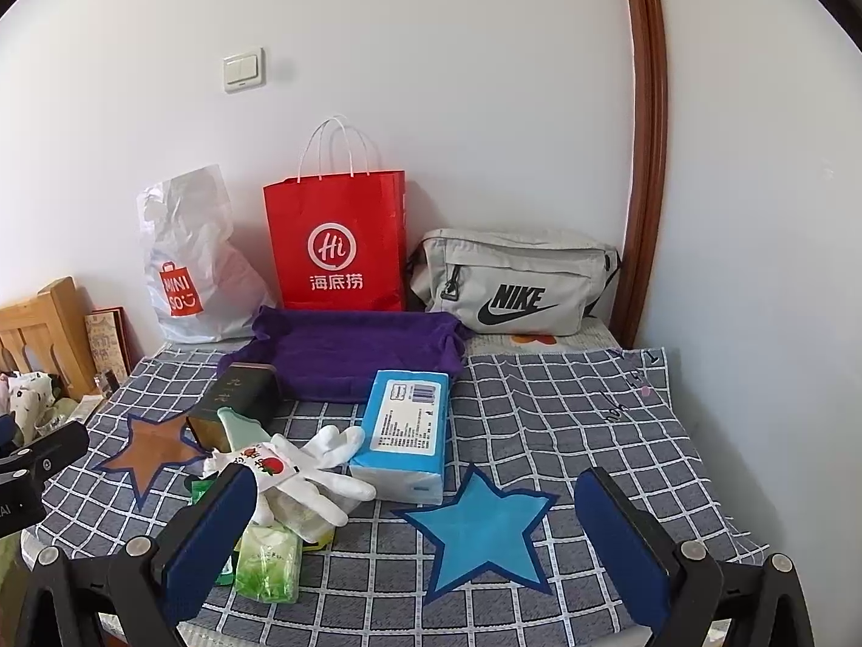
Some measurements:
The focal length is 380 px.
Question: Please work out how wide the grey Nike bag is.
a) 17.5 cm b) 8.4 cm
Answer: a) 17.5 cm

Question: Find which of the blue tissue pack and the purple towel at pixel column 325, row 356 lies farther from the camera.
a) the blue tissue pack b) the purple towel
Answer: b) the purple towel

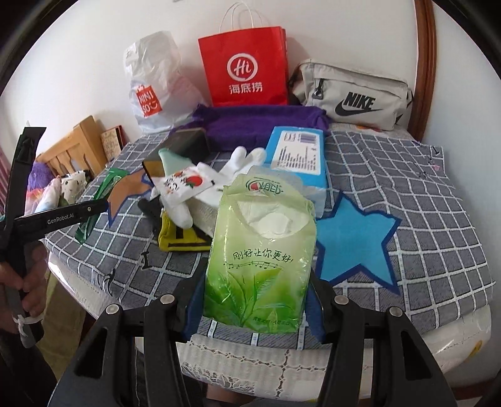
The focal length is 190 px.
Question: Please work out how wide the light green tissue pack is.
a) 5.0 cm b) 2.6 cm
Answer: a) 5.0 cm

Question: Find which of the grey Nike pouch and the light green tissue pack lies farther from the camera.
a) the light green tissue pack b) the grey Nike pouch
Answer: b) the grey Nike pouch

